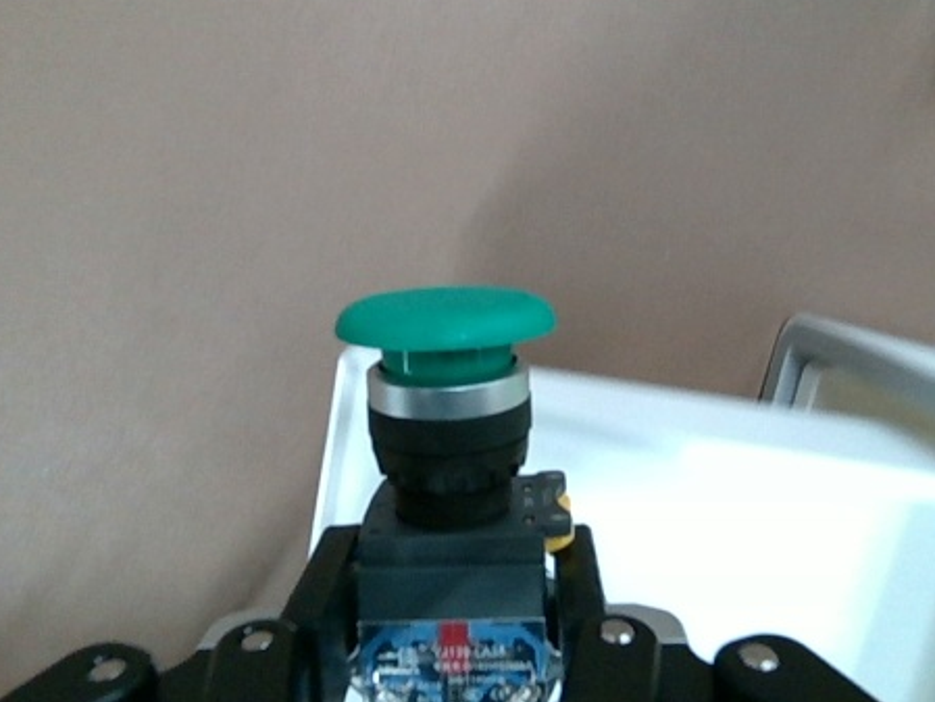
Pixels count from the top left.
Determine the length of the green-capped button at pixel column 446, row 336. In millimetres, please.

35

